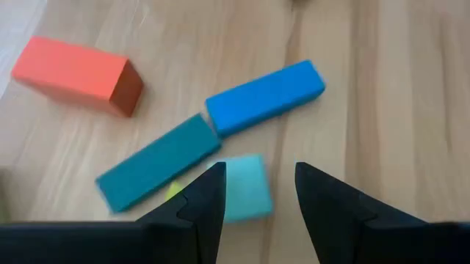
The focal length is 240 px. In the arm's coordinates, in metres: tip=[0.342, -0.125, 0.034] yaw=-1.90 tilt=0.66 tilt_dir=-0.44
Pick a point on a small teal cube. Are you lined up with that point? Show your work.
Small teal cube: pixel (244, 188)
Going straight down, the gripper lands at: (255, 179)
Gap right in the image ≈ -0.006 m
Gap up in the image ≈ -0.004 m
Image right, in the arm's axes = (cos(yaw), sin(yaw)) = (cos(-1.90), sin(-1.90)) = (-0.323, -0.946)
Image up, in the arm's axes = (-sin(yaw), cos(yaw)) = (0.946, -0.323)
Move = gap right × image right + gap up × image up = -0.006 × (-0.323, -0.946) + (-0.004) × (0.946, -0.323) = (-0.002, 0.007) m
Goal = tip + move = (0.342, -0.125) + (-0.002, 0.007) = (0.340, -0.118) m
Distance to move = √((-0.002)² + 0.007²) = 0.007 m
Lined up (within 0.02 m)? 0.007 < 0.02, so yes
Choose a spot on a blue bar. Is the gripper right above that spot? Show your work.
Blue bar: pixel (265, 97)
Going straight down, the gripper lands at: (255, 179)
Gap right in the image ≈ 0.010 m
Gap up in the image ≈ 0.053 m
Image right, in the arm's axes = (cos(yaw), sin(yaw)) = (cos(-1.90), sin(-1.90)) = (-0.323, -0.946)
Image up, in the arm's axes = (-sin(yaw), cos(yaw)) = (0.946, -0.323)
Move = gap right × image right + gap up × image up = 0.010 × (-0.323, -0.946) + 0.053 × (0.946, -0.323) = (0.047, -0.027) m
Goal = tip + move = (0.342, -0.125) + (0.047, -0.027) = (0.389, -0.152) m
Distance to move = √(0.047² + (-0.027)²) = 0.054 m
Lined up (within 0.02 m)? 0.054 ≥ 0.02, so no
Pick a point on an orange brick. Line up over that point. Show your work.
Orange brick: pixel (77, 66)
Going straight down, the gripper lands at: (255, 179)
Gap right in the image ≈ -0.101 m
Gap up in the image ≈ 0.065 m
Image right, in the arm's axes = (cos(yaw), sin(yaw)) = (cos(-1.90), sin(-1.90)) = (-0.323, -0.946)
Image up, in the arm's axes = (-sin(yaw), cos(yaw)) = (0.946, -0.323)
Move = gap right × image right + gap up × image up = -0.101 × (-0.323, -0.946) + 0.065 × (0.946, -0.323) = (0.094, 0.075) m
Goal = tip + move = (0.342, -0.125) + (0.094, 0.075) = (0.436, -0.050) m
Distance to move = √(0.094² + 0.075²) = 0.120 m
Already lined up (within 0.02 m)? 0.120 ≥ 0.02, so no
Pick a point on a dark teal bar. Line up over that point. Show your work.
Dark teal bar: pixel (156, 161)
Going straight down, the gripper lands at: (255, 179)
Gap right in the image ≈ -0.055 m
Gap up in the image ≈ 0.012 m
Image right, in the arm's axes = (cos(yaw), sin(yaw)) = (cos(-1.90), sin(-1.90)) = (-0.323, -0.946)
Image up, in the arm's axes = (-sin(yaw), cos(yaw)) = (0.946, -0.323)
Move = gap right × image right + gap up × image up = -0.055 × (-0.323, -0.946) + 0.012 × (0.946, -0.323) = (0.029, 0.048) m
Goal = tip + move = (0.342, -0.125) + (0.029, 0.048) = (0.371, -0.077) m
Distance to move = √(0.029² + 0.048²) = 0.056 m
Already lined up (within 0.02 m)? 0.056 ≥ 0.02, so no
